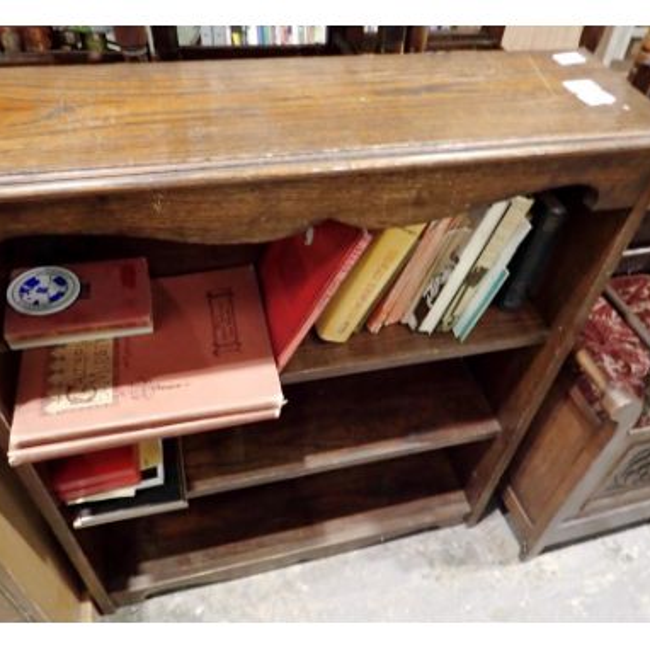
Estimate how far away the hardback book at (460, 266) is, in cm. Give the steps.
Edges: (502, 200), (417, 331)
Actual size ≈ 25.2 cm
Size in the image = √((502 − 417)² + (331 − 200)²) = 156 px
Focal length ≈ 570 px
Depth = focal length × actual size ÷ size in the image = 570 × 25.2 ÷ 156 = 92.1 cm
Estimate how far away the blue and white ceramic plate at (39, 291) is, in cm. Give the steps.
Edges: (6, 291), (81, 291)
Actual size ≈ 11.1 cm
Size in the image = 81 − 6 = 75 px
Depth = focal length × actual size ÷ size in the image = 570 × 11.1 ÷ 75 = 84.4 cm
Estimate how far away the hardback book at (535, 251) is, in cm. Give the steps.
Edges: (555, 194), (507, 309)
Actual size ≈ 20.3 cm
Size in the image = √((555 − 507)² + (309 − 194)²) = 125 px
Depth = focal length × actual size ÷ size in the image = 570 × 20.3 ÷ 125 = 92.6 cm
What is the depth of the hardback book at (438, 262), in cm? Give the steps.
Edges: (465, 215), (403, 324)
Actual size ≈ 19.9 cm
Size in the image = √((465 − 403)² + (324 − 215)²) = 125 px
Depth = focal length × actual size ÷ size in the image = 570 × 19.9 ÷ 125 = 90.7 cm
